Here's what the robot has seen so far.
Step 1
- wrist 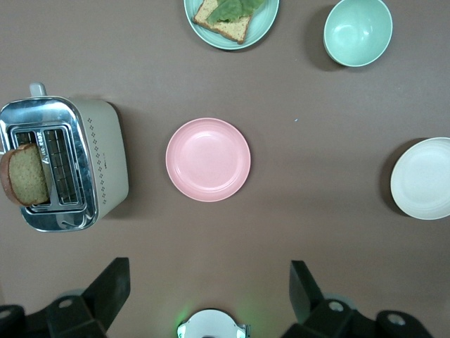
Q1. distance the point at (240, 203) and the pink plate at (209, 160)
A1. ~13.2 centimetres

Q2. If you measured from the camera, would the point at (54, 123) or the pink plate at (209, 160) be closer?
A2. The point at (54, 123)

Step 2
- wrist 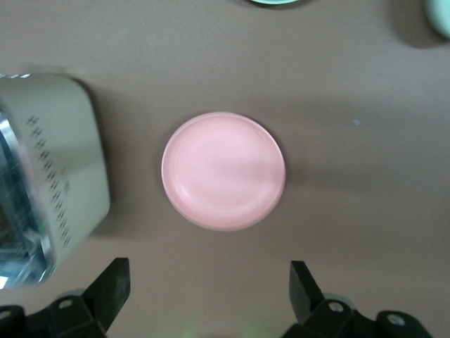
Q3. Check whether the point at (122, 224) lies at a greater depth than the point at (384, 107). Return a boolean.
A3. True

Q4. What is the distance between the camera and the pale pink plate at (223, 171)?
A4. ~46.0 centimetres

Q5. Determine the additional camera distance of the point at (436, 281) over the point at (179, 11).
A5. ~12.8 centimetres

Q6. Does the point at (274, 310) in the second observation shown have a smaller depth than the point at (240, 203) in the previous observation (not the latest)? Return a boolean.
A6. True

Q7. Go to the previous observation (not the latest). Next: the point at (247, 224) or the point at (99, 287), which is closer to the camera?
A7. The point at (99, 287)

